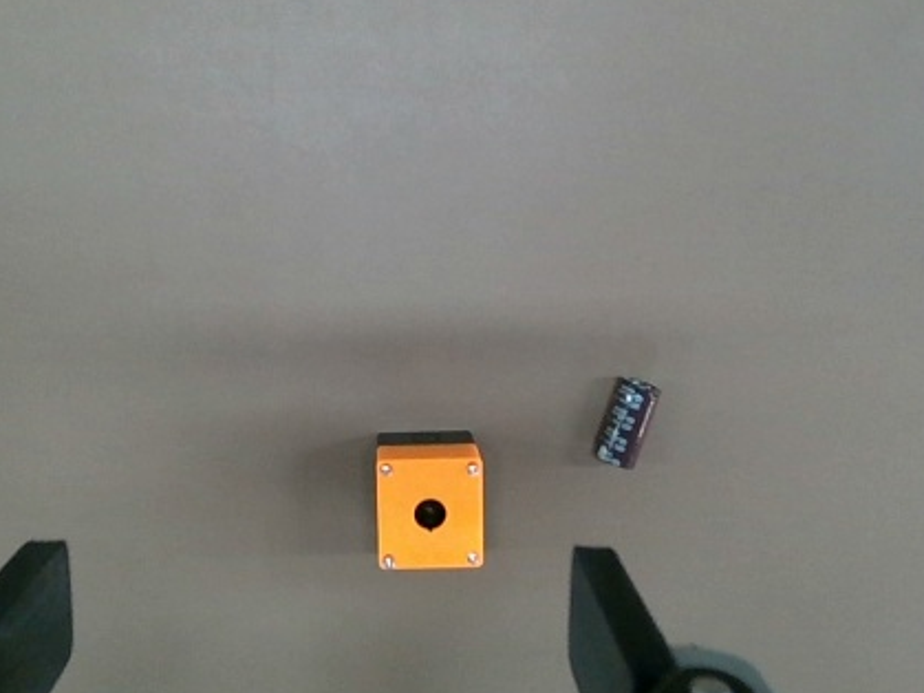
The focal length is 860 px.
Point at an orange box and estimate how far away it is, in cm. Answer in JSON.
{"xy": [431, 473], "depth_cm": 58.2}
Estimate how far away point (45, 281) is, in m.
0.625
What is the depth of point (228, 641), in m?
0.655
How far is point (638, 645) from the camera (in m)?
0.116
